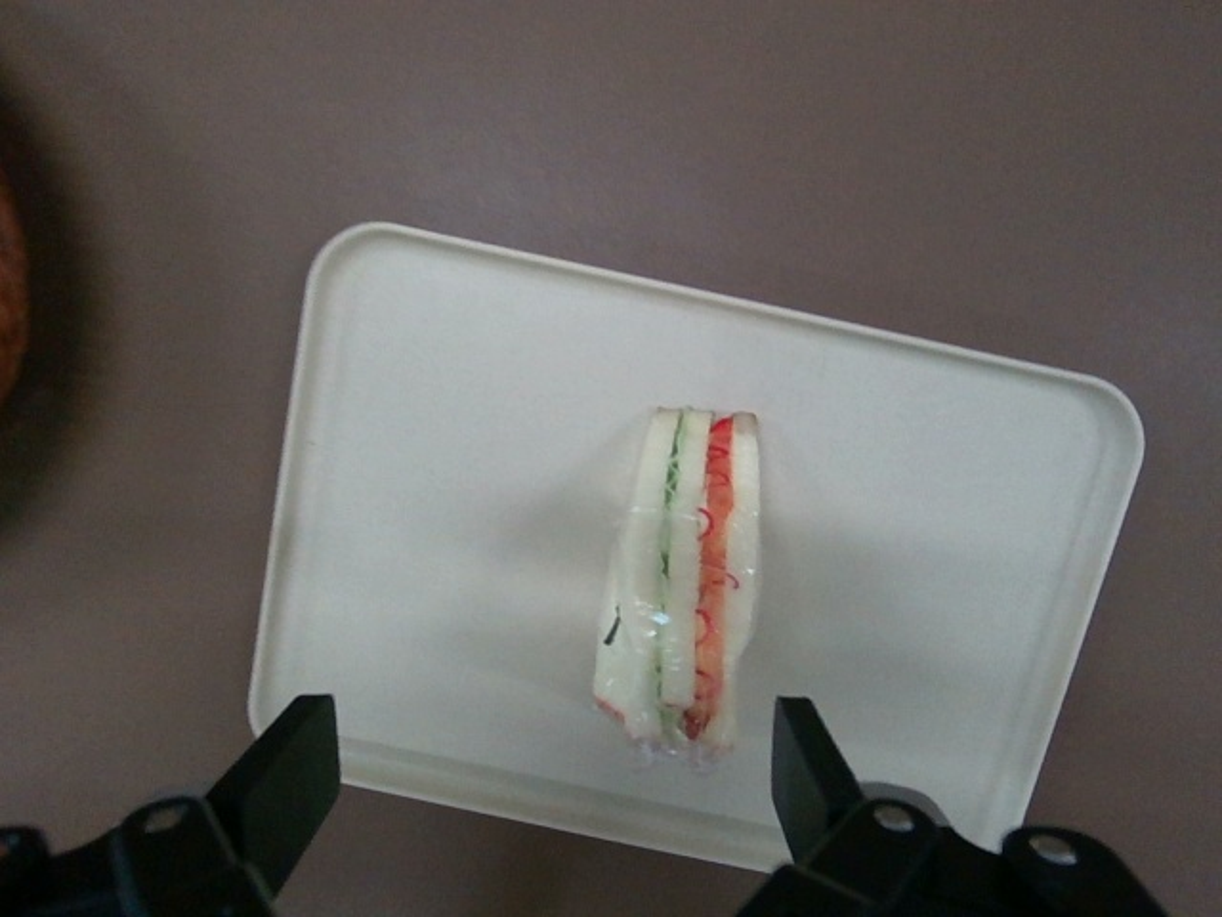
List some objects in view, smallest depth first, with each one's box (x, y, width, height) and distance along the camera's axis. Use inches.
1. wrapped sandwich: [594, 409, 166, 353], 11.4 in
2. white rectangular tray: [250, 224, 894, 645], 13.3 in

